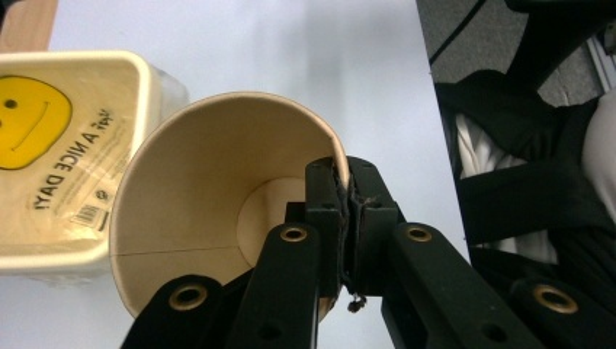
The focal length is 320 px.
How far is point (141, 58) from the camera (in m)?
0.234
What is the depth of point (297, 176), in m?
0.196
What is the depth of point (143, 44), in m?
0.420
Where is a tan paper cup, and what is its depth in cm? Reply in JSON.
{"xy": [212, 181], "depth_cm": 17.2}
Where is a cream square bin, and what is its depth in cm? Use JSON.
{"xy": [63, 163], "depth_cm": 31.5}
